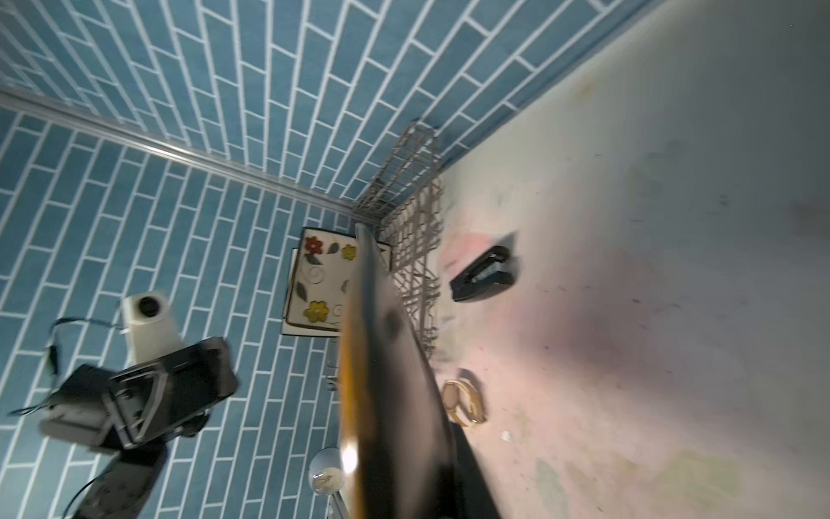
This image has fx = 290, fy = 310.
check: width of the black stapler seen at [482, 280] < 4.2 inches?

yep

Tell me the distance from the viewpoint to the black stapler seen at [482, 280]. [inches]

15

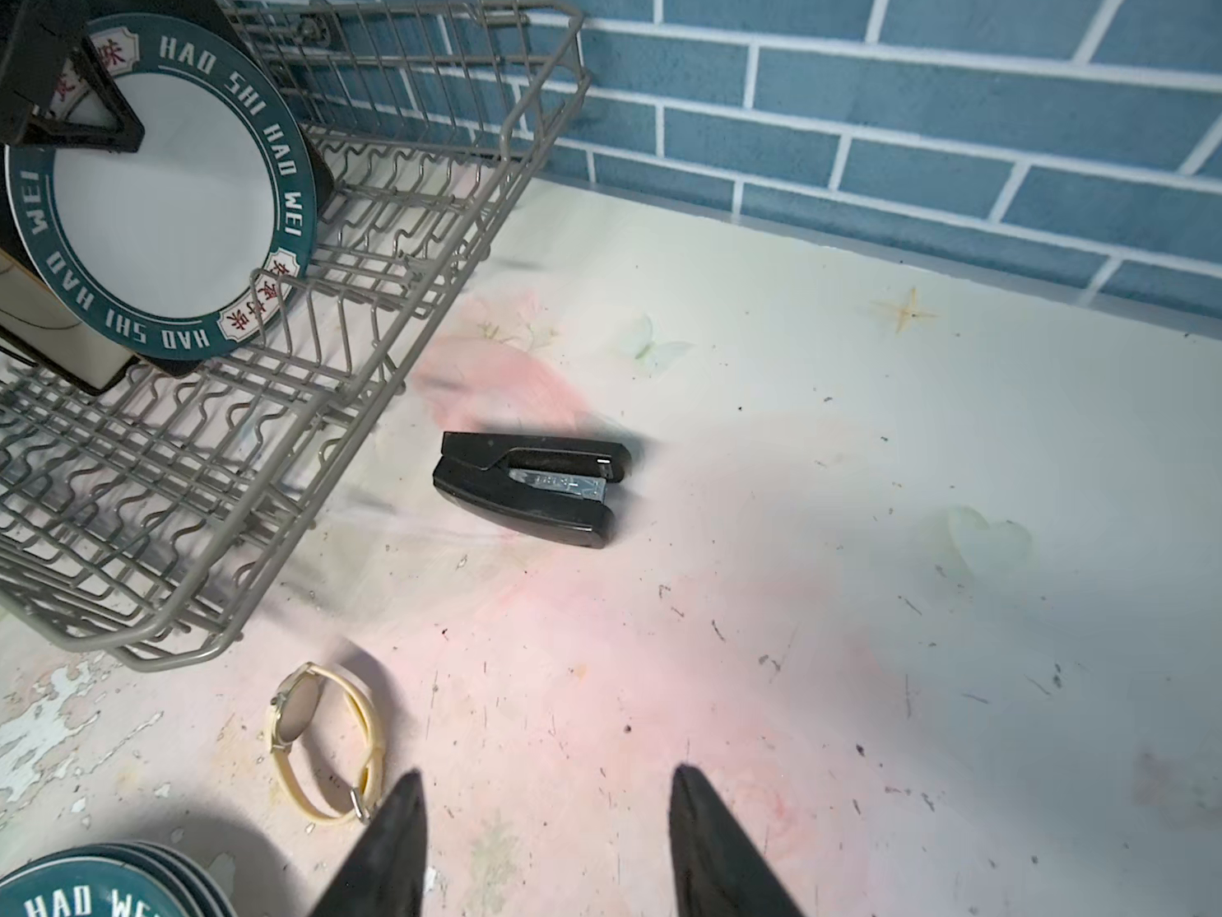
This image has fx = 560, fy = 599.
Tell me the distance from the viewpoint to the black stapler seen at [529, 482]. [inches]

12

